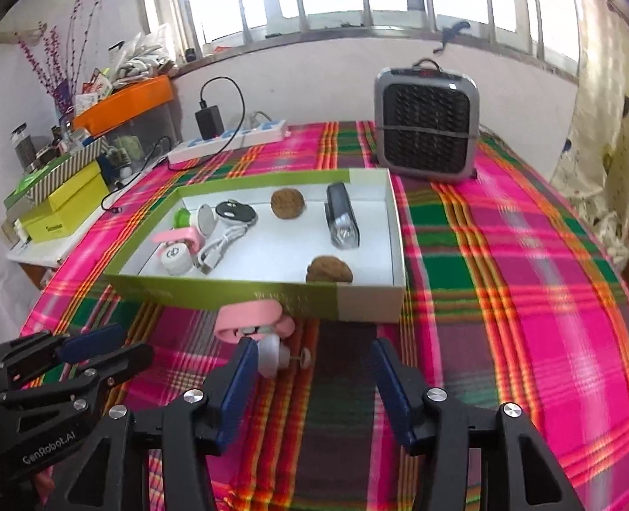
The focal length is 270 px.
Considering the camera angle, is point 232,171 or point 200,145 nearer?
point 232,171

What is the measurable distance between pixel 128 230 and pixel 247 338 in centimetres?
30.9

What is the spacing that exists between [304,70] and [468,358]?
0.61m

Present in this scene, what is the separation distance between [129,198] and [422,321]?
48.7cm

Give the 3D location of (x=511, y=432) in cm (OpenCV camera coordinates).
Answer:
(5.7, 4.9, 4.8)

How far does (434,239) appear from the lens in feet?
0.70

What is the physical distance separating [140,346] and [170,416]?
90mm

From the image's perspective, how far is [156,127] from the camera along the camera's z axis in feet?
1.76

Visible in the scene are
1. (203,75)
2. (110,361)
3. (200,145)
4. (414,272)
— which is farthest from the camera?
(203,75)

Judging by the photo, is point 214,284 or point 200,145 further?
point 200,145

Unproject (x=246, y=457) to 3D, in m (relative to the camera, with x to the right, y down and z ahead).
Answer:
(-0.035, 0.104, 0.108)

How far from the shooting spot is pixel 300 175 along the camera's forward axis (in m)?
0.26

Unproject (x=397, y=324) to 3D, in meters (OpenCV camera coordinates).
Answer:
(0.052, 0.043, 0.159)

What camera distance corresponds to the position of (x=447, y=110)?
0.719 feet

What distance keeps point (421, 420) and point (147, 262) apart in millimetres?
270

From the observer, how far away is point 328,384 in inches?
5.37

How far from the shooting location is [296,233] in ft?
0.78

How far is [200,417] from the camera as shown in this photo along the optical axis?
0.214 feet

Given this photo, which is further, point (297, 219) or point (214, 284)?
point (297, 219)

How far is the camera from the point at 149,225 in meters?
0.24

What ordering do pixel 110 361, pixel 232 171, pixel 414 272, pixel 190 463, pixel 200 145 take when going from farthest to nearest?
pixel 200 145
pixel 232 171
pixel 414 272
pixel 110 361
pixel 190 463

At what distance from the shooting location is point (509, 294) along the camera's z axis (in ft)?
0.52

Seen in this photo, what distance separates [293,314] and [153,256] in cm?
17.6
